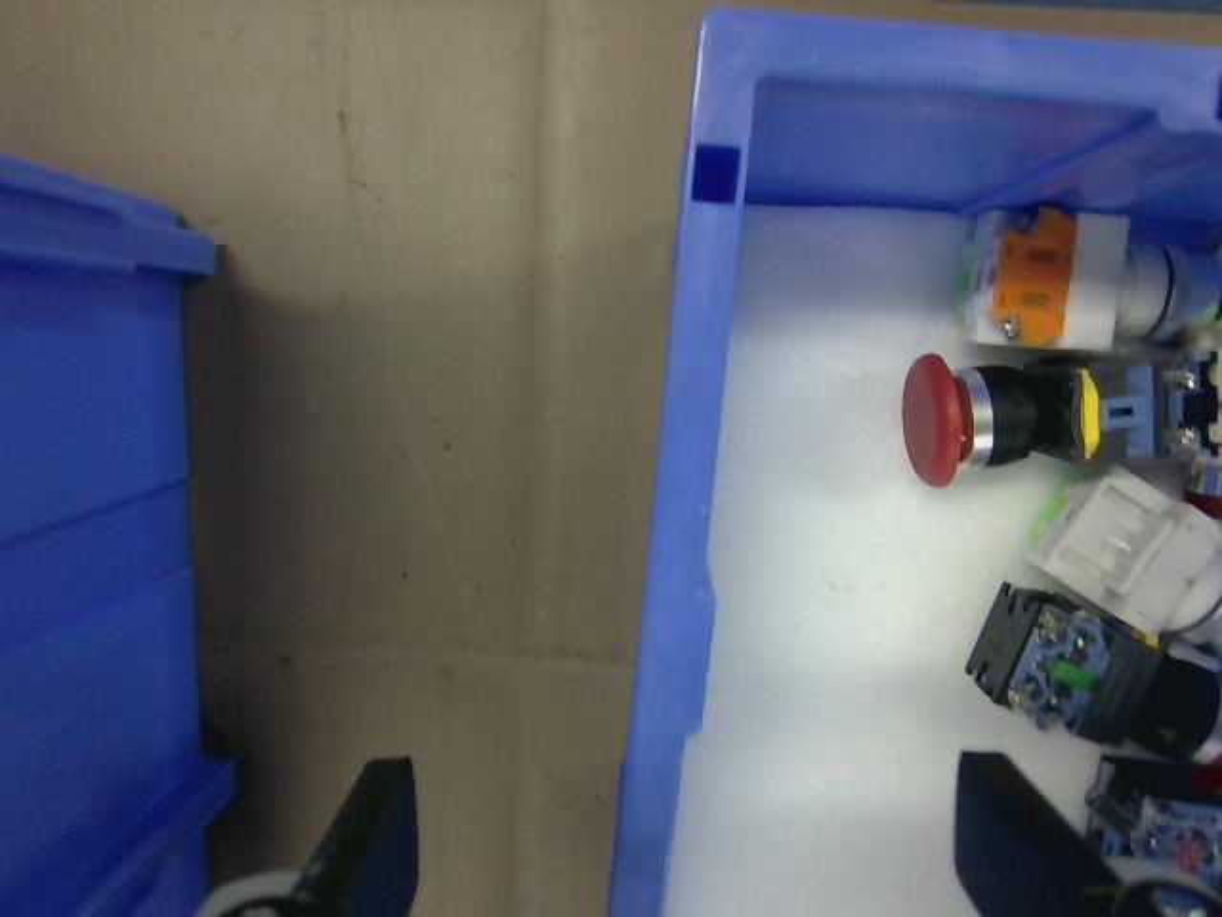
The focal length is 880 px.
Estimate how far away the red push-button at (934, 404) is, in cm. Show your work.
Physical size ≈ 3.7 cm
Edge pixels: (934, 354), (934, 486)
Size in pixels = 486 - 354 = 132 px
Depth = focal length · physical size / size in pixels = 880 · 3.7 / 132 = 24.7 cm
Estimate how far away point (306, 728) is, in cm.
32.0
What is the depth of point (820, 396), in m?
0.27
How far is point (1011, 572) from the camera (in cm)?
27.8
